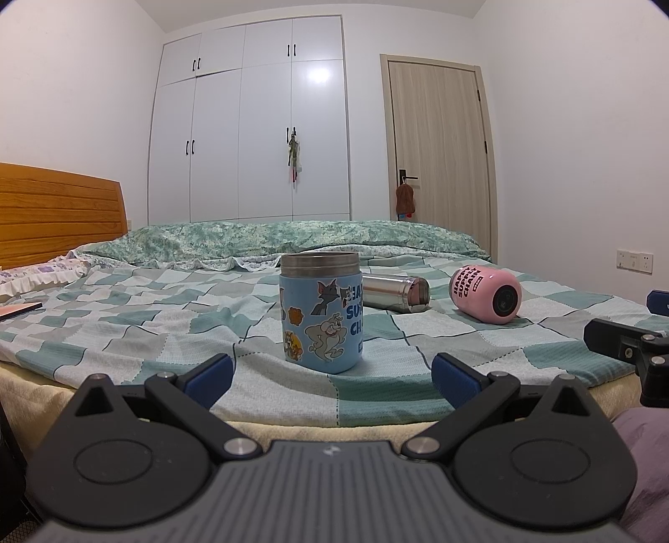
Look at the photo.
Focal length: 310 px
Estimate the true distance between the point at 420,329 and the point at 540,49.
A. 58.1 cm
B. 115.1 cm
C. 227.8 cm
Answer: C
distance from camera to the point at 540,49?
A. 62.9 cm
B. 132.1 cm
C. 581.4 cm
D. 277.1 cm
Answer: B
Quick one: depth of the point at 281,127?
A. 120.1 cm
B. 224.0 cm
Answer: B
Distance from camera to the point at 312,332: does it exceed 69 cm?
A. Yes
B. No
Answer: B
From the camera, how far is the point at 420,329?
A. 39.5 cm
B. 85.0 cm
Answer: A
Which is the more faraway one, the point at 347,238 or the point at 167,76?
A. the point at 167,76
B. the point at 347,238
Answer: A
How far back from the lens is the point at 397,255?
A. 189.7 cm
B. 63.4 cm
C. 328.3 cm
D. 109.7 cm
Answer: D
